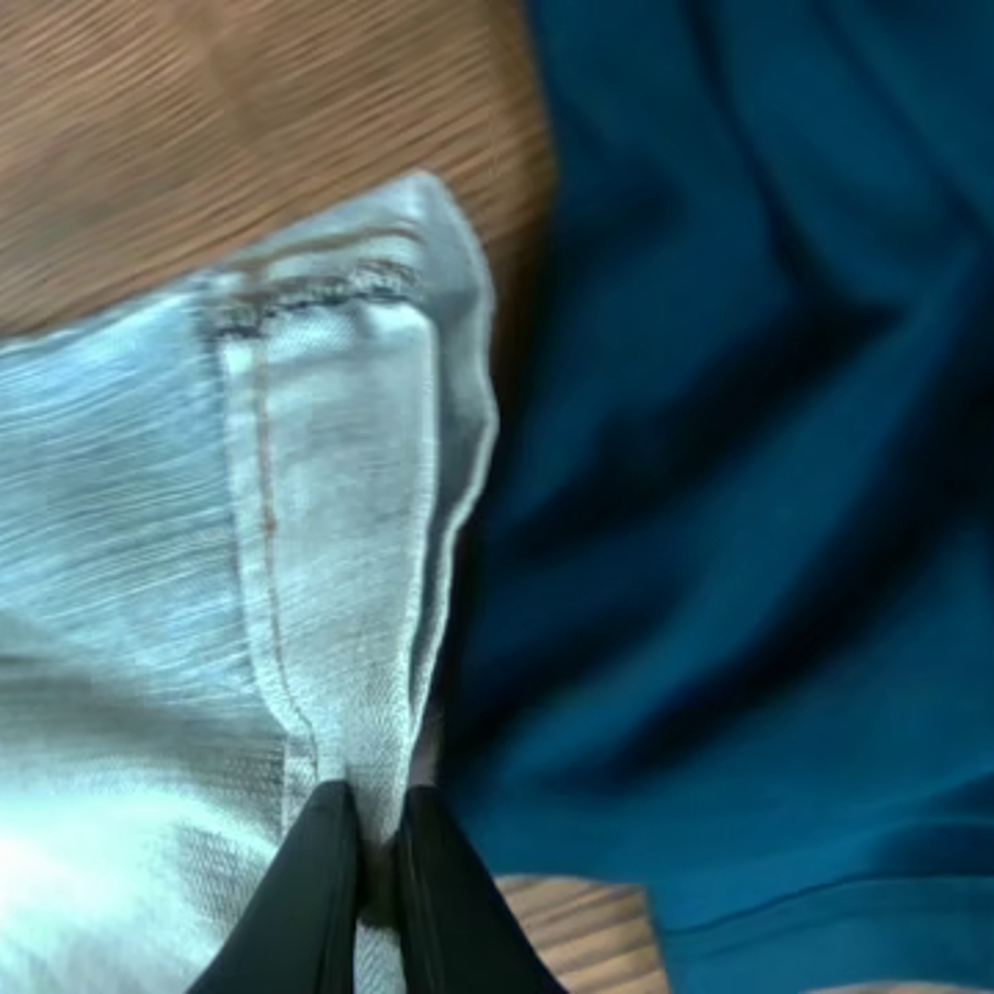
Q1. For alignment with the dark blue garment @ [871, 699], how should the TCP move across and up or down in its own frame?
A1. Right by 10.7 cm, down by 5.4 cm

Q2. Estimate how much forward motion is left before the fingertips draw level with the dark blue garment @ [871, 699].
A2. Roughly 9.1 cm

